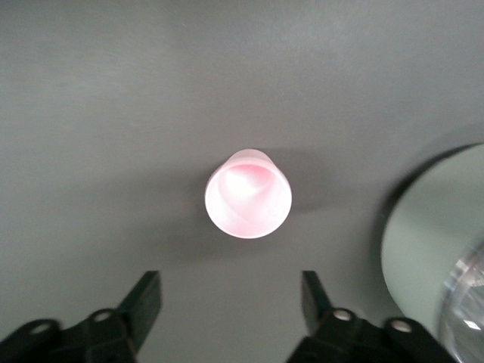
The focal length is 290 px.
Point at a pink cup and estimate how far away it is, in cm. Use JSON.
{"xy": [247, 193], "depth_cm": 32.0}
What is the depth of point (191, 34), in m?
0.30
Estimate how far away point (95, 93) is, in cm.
31.7
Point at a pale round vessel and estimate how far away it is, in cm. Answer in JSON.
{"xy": [432, 228], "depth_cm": 26.8}
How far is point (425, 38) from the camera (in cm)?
29.3
